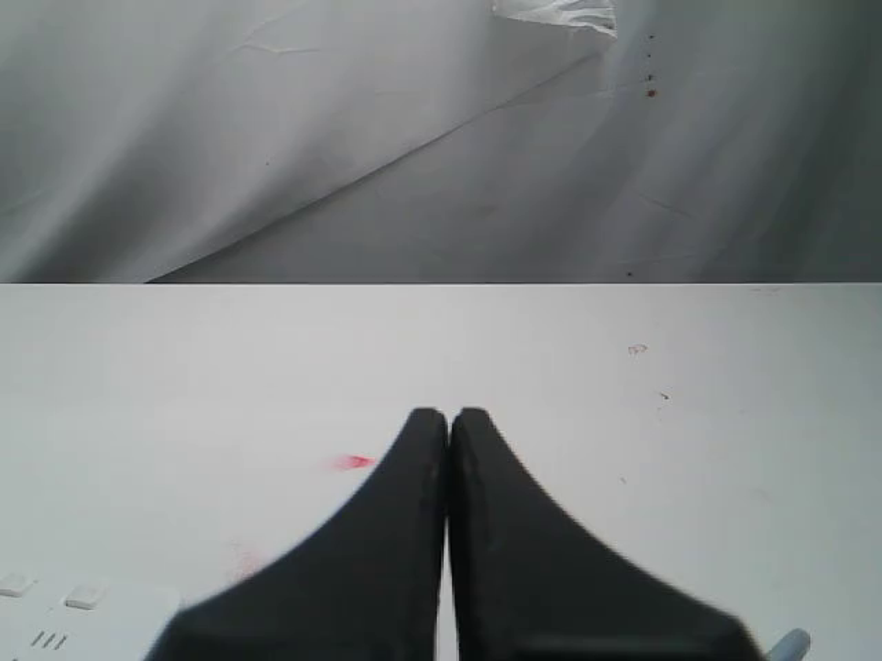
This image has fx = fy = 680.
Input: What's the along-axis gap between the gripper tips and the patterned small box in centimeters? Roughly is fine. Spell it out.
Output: Not in this picture.
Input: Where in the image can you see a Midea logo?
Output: Not in frame.
